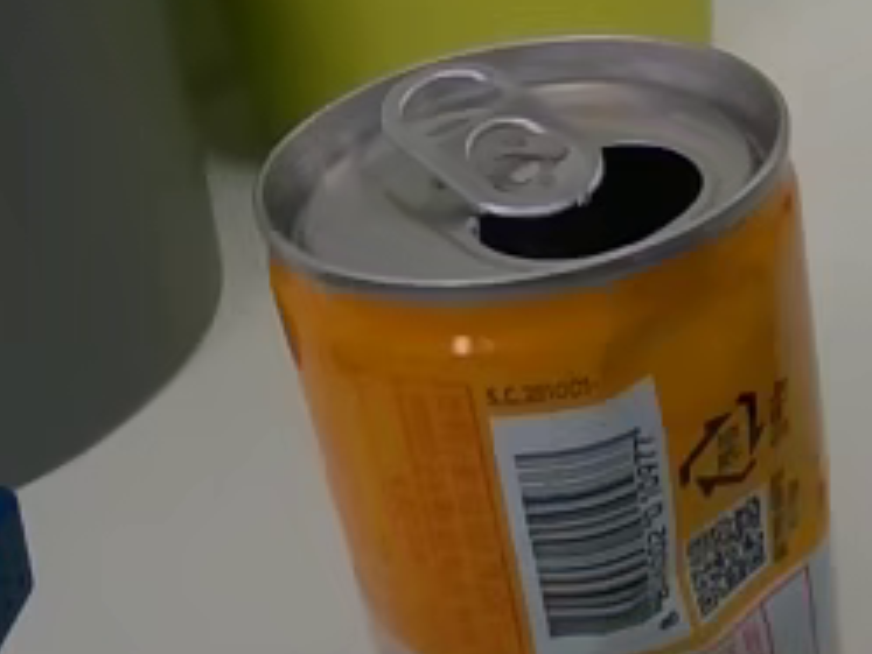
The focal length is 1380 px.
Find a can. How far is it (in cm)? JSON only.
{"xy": [565, 379], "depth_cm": 11.5}
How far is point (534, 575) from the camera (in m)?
0.124
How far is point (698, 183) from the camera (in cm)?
12.7
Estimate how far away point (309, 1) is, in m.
0.396
